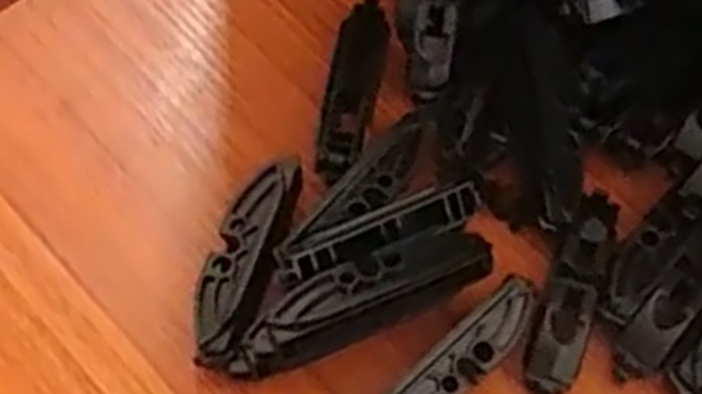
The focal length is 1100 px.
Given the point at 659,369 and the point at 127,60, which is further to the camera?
the point at 127,60

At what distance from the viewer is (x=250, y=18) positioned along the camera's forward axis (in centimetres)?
44.9

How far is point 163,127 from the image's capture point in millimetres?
423

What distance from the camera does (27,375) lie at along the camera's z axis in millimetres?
368

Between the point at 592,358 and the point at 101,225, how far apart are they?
179 millimetres

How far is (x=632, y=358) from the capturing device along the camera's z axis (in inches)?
14.46

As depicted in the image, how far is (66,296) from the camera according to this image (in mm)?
383

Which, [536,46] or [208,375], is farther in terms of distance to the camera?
[536,46]

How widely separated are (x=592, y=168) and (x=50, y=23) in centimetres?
22.0

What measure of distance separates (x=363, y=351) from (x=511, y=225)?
7.4 cm

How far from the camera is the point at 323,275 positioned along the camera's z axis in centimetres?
35.2

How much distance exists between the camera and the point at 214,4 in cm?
44.9

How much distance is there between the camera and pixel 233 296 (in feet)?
1.202

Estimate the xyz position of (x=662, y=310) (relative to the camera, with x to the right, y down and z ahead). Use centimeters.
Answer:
(10.4, 3.8, 36.6)

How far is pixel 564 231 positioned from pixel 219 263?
0.119 m

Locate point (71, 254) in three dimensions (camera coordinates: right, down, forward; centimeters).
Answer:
(-9.8, 2.0, 39.6)

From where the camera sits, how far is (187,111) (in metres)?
0.426

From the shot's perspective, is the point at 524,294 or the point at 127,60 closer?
the point at 524,294

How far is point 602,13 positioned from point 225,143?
0.495ft

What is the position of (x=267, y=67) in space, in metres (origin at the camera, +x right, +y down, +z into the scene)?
(-0.033, -0.051, 0.440)

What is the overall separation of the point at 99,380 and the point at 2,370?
3.1 cm
